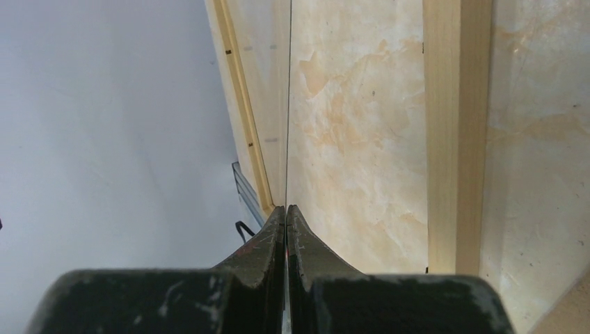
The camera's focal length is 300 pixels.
does pixel column 88, row 131 exceed 78 cm in distance from the camera
=> no
Compare the depth of pixel column 512, row 265 and pixel column 264, row 239; which is closer to the camera?
=> pixel column 264, row 239
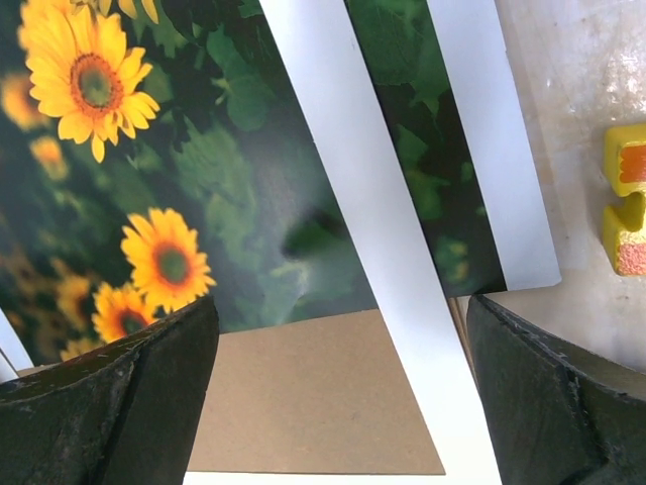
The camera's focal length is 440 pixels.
does pixel column 83, row 51 exceed 7.9 cm in distance from the camera
=> yes
Compare the depth of pixel column 205, row 77 and pixel column 626, row 384; which is closer to the camera?
=> pixel column 626, row 384
